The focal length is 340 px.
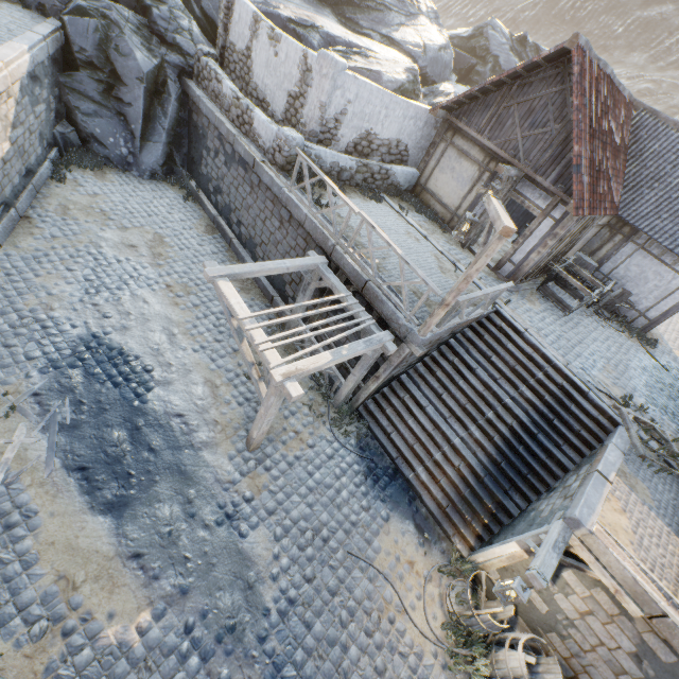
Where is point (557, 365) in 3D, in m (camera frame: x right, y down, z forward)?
(6.18, 0.74, 9.62)

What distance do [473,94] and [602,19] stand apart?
9177 cm

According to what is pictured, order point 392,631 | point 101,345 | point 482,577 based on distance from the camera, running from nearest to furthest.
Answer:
point 392,631, point 482,577, point 101,345

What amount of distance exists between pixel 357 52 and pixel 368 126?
6.95 meters

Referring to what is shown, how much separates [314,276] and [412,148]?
302 inches

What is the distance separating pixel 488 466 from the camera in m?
8.90

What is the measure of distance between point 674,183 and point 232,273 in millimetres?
16039

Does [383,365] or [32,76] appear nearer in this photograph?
[383,365]

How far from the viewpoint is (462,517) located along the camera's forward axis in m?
8.66

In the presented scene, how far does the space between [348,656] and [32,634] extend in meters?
5.11

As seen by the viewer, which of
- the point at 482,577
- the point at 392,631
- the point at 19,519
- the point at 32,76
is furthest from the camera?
the point at 32,76

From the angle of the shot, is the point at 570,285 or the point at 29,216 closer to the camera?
the point at 29,216

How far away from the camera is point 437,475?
8977 mm

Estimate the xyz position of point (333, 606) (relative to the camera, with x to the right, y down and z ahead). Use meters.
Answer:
(-0.12, 5.27, 6.70)

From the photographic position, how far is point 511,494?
28.2 ft

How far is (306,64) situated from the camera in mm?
10133

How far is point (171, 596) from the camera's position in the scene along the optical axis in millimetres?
5895

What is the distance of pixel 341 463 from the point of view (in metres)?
8.77

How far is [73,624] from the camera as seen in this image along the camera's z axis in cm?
527

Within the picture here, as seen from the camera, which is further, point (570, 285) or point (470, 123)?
point (570, 285)

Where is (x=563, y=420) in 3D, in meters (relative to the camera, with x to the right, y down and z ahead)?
(6.04, 2.19, 9.14)

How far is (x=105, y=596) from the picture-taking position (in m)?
5.59

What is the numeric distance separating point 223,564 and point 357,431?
171 inches
